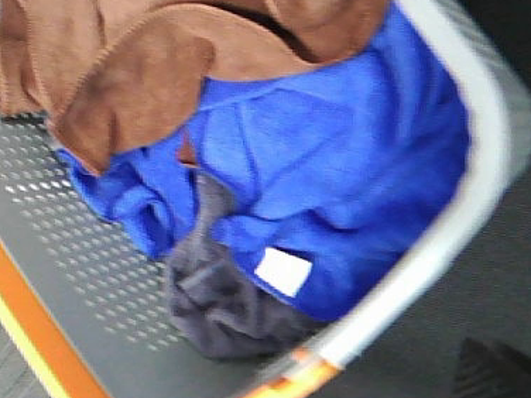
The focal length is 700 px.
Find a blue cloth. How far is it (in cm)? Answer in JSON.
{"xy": [348, 170], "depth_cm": 37.5}
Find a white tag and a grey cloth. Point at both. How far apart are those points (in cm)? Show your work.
White tag: pixel (284, 270), depth ≈ 40.6 cm
Grey cloth: pixel (221, 302), depth ≈ 43.6 cm
Difference across the image ≈ 4.2 cm
Depth difference = 43.6 - 40.6 = 3.0 cm
Distance = sqrt(difference across the image^2 + depth difference^2) = sqrt(4.2^2 + 3.0^2) = 5.2 cm
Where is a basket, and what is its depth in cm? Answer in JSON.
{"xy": [67, 309], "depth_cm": 39.6}
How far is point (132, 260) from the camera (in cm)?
46.8
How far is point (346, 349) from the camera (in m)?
0.274
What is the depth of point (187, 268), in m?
0.464
